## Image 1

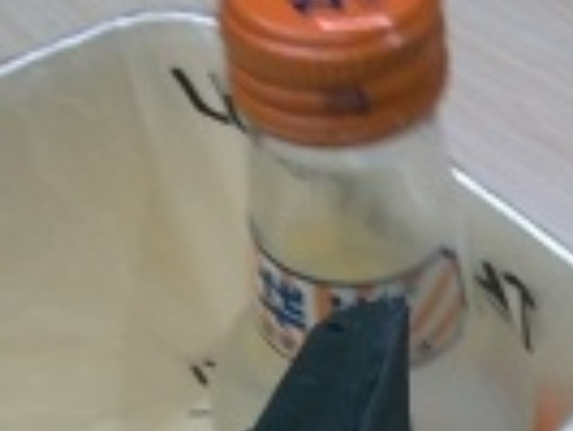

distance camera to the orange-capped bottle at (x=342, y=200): 12.8 cm
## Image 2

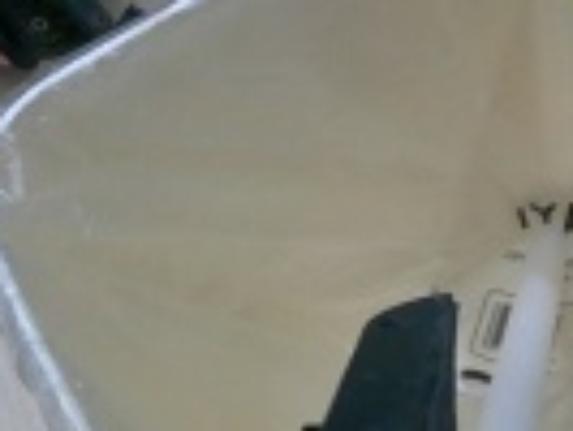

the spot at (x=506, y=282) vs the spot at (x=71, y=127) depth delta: 10.1 cm
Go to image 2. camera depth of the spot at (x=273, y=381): 26.1 cm
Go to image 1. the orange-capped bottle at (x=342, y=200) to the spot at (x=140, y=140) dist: 14.4 cm
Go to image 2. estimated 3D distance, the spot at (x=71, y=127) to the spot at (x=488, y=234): 14.5 cm
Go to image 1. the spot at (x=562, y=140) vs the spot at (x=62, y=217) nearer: The spot at (x=62, y=217)
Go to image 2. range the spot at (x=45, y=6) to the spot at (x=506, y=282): 18.2 cm
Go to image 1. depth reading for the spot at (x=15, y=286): 26.4 cm
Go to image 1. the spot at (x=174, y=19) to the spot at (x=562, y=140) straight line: 22.1 cm
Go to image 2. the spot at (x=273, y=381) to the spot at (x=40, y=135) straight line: 10.1 cm
